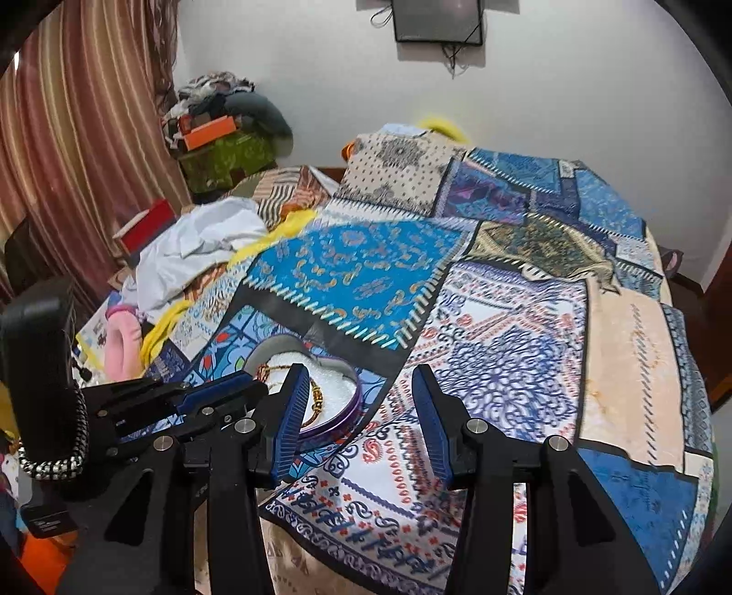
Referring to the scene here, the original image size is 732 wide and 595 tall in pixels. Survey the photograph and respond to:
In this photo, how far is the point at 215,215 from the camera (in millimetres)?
832

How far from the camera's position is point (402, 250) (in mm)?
370

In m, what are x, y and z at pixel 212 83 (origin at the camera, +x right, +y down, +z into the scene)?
(-0.829, -1.263, 1.098)

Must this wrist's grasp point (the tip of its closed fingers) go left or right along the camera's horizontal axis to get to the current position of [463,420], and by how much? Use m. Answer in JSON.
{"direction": "right", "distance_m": 0.033}

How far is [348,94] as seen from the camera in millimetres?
1217

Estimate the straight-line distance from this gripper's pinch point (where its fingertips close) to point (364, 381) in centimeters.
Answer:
11.8

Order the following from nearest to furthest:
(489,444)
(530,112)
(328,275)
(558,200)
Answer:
(489,444), (328,275), (558,200), (530,112)

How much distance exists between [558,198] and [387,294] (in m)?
0.543

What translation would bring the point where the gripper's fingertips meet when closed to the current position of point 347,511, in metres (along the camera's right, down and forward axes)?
(-0.007, 0.084, 0.003)

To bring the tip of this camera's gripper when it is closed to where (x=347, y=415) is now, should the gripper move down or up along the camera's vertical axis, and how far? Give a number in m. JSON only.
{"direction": "down", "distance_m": 0.046}

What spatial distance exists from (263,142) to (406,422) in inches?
69.84

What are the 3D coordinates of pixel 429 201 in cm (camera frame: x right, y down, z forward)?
(14.7, -20.6, 53.6)

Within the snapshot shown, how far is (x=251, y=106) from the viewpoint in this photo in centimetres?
120.3

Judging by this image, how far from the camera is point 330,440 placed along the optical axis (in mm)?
198

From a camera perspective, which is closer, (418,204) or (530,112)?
(418,204)

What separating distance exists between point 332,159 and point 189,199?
964 millimetres

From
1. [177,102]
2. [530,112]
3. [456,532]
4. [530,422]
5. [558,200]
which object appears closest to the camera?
[456,532]

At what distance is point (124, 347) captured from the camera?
48.1cm

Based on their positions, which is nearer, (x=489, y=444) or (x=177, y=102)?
(x=489, y=444)

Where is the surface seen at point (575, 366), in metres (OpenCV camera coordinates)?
(0.182, 0.053, 0.179)

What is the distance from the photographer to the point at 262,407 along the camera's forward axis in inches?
3.47

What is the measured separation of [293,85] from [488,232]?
1.540 metres

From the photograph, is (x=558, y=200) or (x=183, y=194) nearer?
(x=558, y=200)

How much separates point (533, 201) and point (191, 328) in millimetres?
707

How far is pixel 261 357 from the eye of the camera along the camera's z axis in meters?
0.238

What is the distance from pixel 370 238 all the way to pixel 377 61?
4.254ft

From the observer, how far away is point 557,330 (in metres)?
0.198
